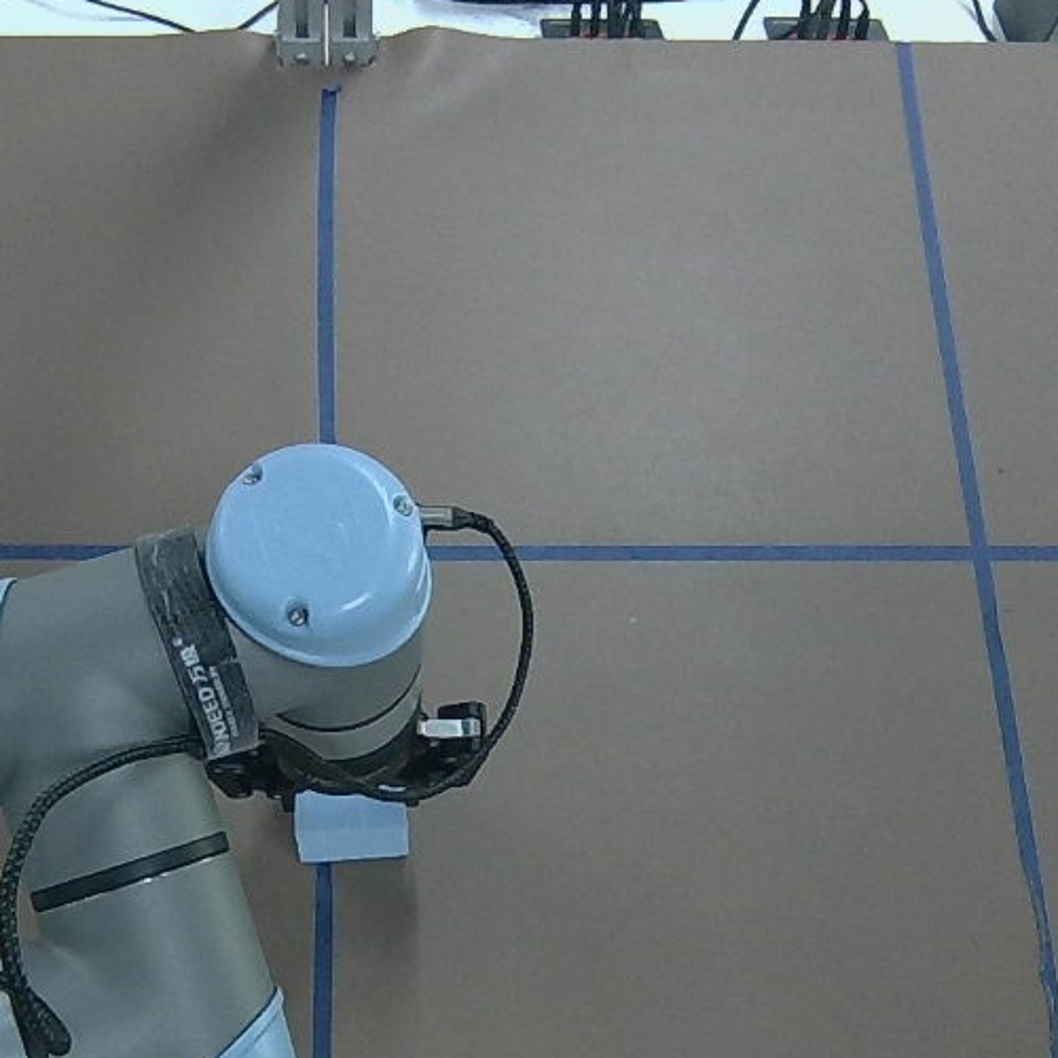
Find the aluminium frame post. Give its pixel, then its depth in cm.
(324, 17), 99.1 cm
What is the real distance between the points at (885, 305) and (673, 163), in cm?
17.4
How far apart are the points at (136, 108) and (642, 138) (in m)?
0.349
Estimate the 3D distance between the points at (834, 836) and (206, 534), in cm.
47.3
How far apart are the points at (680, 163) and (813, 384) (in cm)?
19.3
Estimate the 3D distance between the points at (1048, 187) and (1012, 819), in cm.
45.4
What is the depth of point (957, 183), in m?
1.003
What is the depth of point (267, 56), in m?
1.028
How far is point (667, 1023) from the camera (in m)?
0.799
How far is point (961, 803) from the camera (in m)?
0.851
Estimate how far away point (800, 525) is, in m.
0.908
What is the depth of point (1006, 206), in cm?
99.4
